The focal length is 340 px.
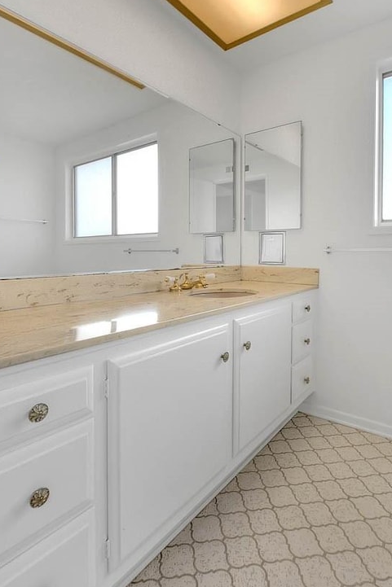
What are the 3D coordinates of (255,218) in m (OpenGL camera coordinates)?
(0.44, 0.56, -2.45)

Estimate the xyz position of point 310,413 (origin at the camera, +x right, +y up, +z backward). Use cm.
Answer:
(77, -79, -234)

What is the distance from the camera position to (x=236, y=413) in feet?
4.93

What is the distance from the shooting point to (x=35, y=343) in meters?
0.85

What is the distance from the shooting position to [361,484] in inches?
65.0

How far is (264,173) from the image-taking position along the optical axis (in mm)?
2364

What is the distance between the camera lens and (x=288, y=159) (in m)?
2.22

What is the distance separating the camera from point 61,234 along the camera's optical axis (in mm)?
1455

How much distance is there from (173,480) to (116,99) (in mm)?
1625

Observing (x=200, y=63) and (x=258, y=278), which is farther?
(x=258, y=278)

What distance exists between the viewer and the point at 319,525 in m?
1.42

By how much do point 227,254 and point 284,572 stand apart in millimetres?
1760

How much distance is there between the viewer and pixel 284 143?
2.23m

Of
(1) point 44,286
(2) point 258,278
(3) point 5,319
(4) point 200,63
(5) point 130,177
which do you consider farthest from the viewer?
(2) point 258,278

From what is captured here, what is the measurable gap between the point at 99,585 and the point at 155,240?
1.39 meters

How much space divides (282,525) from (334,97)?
89.6 inches

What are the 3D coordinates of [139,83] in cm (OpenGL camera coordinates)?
(-28, 108, -167)

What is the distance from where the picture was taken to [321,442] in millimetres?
2004

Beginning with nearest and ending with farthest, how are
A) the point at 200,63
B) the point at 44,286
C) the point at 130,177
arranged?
the point at 44,286 → the point at 130,177 → the point at 200,63

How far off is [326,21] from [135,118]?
126cm

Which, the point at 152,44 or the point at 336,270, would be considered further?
the point at 336,270

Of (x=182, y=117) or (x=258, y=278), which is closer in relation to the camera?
(x=182, y=117)

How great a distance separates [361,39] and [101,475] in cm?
250
